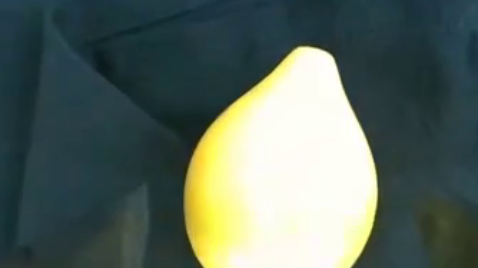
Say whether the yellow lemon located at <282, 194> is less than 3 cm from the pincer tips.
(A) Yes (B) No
A
